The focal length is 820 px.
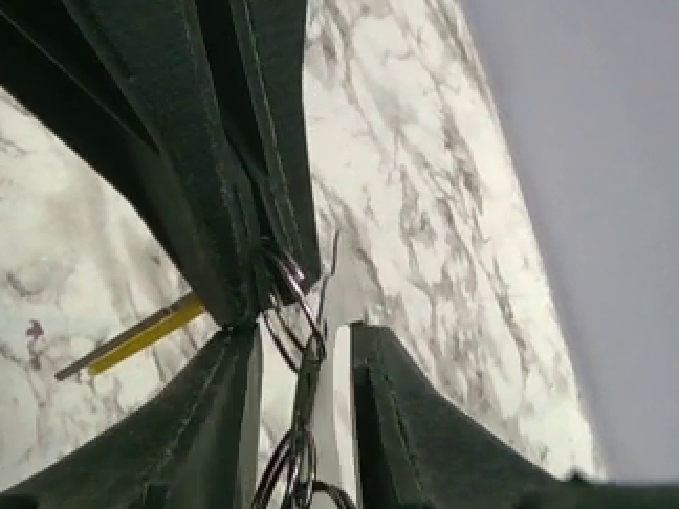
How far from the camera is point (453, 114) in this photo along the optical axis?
75.0 centimetres

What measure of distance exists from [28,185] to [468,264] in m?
0.374

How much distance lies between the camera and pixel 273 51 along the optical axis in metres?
0.116

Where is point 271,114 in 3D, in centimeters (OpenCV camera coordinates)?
(-1.0, -2.1, 12.1)

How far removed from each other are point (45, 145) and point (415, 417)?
396 mm

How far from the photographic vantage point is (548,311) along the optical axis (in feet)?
2.449

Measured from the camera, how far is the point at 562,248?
30.25 inches

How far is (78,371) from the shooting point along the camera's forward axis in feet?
1.357

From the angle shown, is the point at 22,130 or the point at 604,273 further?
the point at 604,273

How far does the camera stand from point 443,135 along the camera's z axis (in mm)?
727

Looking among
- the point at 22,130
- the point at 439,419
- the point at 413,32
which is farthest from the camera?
the point at 413,32

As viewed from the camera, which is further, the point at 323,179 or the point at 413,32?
the point at 413,32

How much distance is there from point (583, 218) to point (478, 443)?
2.288 feet

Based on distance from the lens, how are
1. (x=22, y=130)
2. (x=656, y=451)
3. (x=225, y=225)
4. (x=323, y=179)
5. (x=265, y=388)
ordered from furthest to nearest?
(x=656, y=451), (x=323, y=179), (x=265, y=388), (x=22, y=130), (x=225, y=225)

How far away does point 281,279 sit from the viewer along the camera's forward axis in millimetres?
138

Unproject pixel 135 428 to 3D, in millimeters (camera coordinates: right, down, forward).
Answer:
(-24, 20, 95)

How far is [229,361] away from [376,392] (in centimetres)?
2.6

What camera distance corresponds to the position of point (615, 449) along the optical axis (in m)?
0.732

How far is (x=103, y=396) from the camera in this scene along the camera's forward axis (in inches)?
16.56

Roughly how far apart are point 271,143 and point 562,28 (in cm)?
70.5

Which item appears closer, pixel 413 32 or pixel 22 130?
pixel 22 130

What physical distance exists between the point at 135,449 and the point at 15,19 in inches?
2.65

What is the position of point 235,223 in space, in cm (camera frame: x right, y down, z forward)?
(-1.6, -0.5, 12.7)
